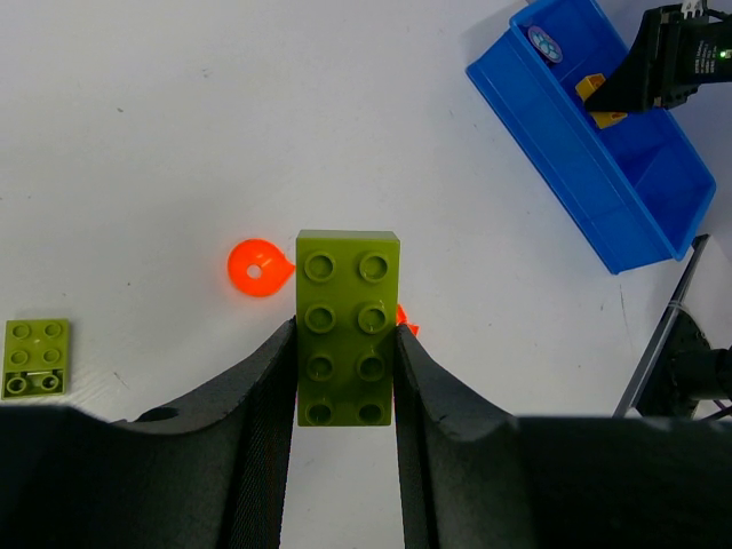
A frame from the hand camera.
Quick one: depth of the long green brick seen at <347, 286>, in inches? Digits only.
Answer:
5.3
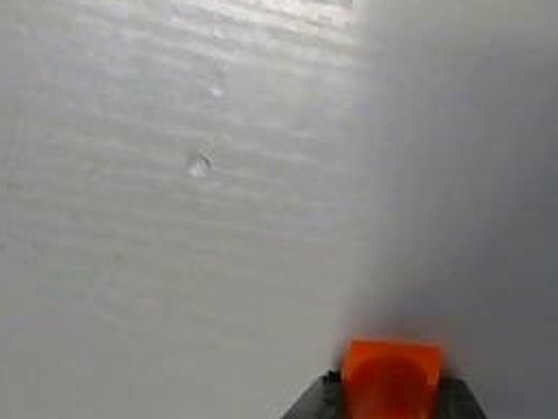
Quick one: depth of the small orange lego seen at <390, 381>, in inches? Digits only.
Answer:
5.4
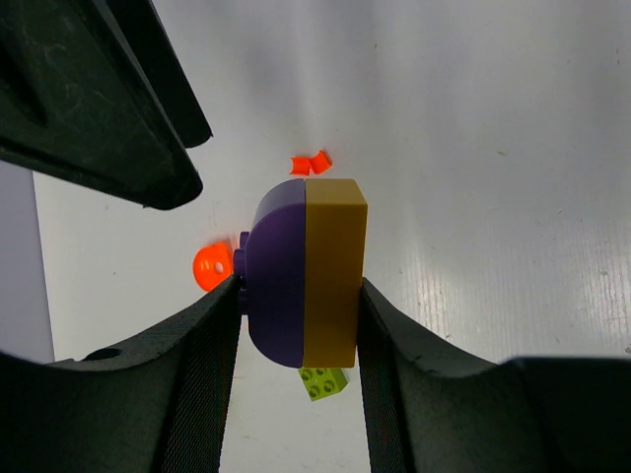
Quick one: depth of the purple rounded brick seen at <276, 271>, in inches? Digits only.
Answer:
5.0
